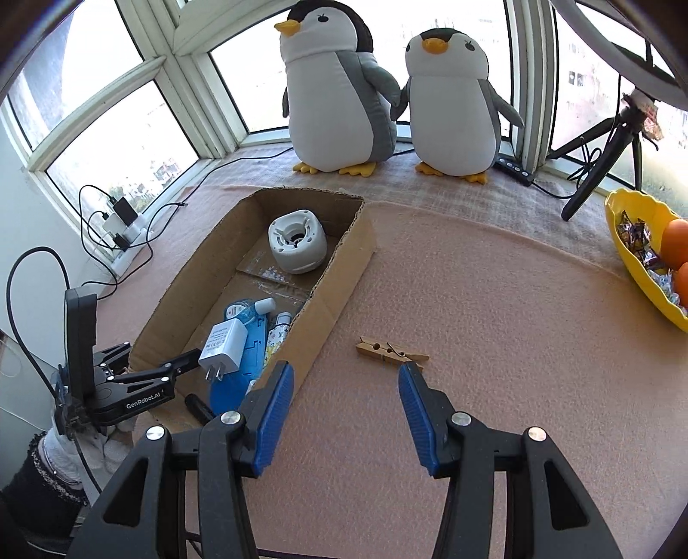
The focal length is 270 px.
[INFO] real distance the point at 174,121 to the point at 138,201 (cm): 24.1
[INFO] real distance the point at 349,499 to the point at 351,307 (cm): 16.9
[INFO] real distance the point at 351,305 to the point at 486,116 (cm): 27.7
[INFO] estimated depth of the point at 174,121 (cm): 48.3
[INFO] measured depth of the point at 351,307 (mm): 249
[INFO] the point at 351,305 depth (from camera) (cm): 25.1
